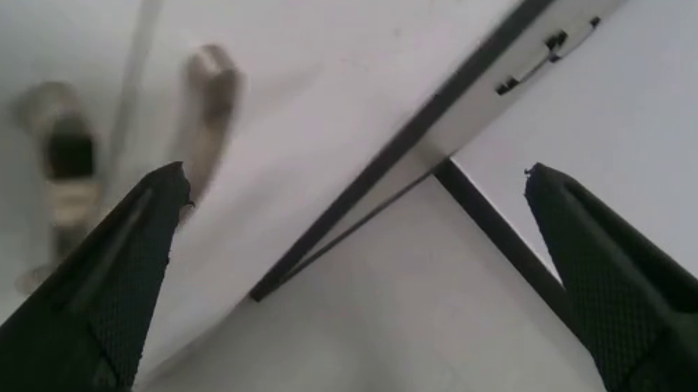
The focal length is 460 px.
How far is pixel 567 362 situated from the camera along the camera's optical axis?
1266 mm

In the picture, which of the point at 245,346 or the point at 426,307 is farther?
the point at 426,307

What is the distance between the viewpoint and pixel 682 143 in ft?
3.410

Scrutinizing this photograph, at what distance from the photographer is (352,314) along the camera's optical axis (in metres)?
1.015

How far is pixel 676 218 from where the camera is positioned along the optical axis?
42.93 inches

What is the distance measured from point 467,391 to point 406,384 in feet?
0.552

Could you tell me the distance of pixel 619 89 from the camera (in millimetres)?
1073

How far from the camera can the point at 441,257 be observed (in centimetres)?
123.4

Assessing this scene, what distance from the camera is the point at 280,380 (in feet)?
2.813

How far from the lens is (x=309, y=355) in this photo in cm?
91.7

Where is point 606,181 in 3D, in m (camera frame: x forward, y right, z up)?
(1.149, 0.634, 0.036)

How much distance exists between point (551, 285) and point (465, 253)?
0.259 metres

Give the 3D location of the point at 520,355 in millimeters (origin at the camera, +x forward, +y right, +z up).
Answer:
(1193, 442, -413)

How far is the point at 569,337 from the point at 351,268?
70.8 cm

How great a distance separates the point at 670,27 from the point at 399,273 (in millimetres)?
797

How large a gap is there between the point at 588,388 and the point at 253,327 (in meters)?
0.952

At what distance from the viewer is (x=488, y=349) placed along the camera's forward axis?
1148 mm

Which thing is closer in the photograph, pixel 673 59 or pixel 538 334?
pixel 673 59

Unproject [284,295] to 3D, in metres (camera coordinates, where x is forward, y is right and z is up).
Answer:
(0.956, -0.140, -0.212)

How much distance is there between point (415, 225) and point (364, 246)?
0.187 metres

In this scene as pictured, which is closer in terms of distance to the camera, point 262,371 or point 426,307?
point 262,371
